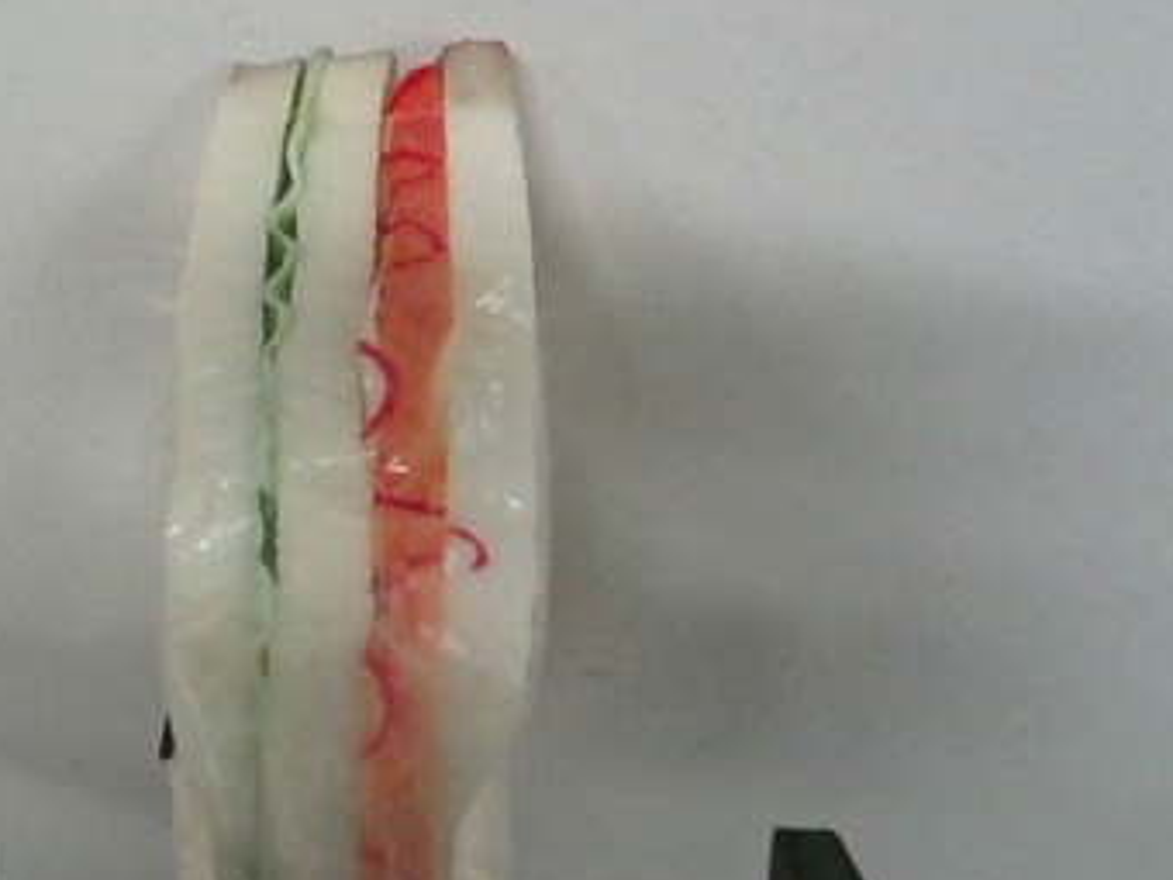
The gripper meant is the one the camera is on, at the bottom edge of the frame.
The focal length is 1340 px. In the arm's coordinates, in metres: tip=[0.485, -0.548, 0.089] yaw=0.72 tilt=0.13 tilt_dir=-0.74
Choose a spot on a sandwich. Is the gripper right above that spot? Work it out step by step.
Sandwich: at (353, 764)
Going straight down, the gripper lands at: (386, 846)
Error right in the picture ≈ -0.004 m
Error up in the picture ≈ 0.011 m
Picture right, in the arm's axes = (cos(yaw), sin(yaw)) = (cos(0.72), sin(0.72)) = (0.752, 0.659)
Picture up, in the arm's axes = (-sin(yaw), cos(yaw)) = (-0.659, 0.752)
Move = error right × picture right + error up × picture up = -0.004 × (0.752, 0.659) + 0.011 × (-0.659, 0.752) = (-0.010, 0.006) m
New position = tip + move = (0.485, -0.548) + (-0.010, 0.006) = (0.475, -0.542) m
Distance to move = √((-0.010)² + 0.006²) = 0.012 m
Lined up (within 0.02 m)? 0.012 < 0.02, so yes
